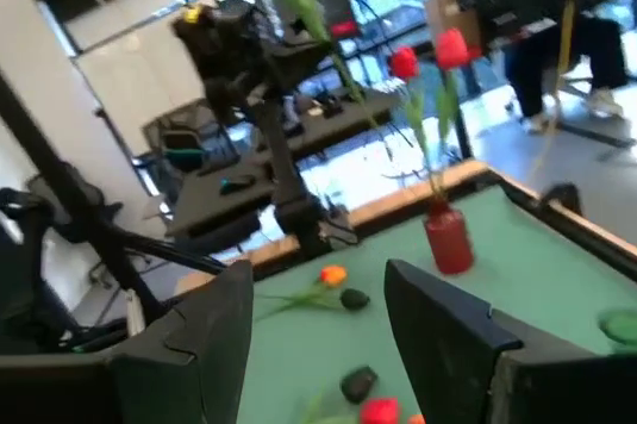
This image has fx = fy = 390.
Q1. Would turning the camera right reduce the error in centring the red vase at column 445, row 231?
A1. yes

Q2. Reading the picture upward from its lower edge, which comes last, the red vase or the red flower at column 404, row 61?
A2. the red flower

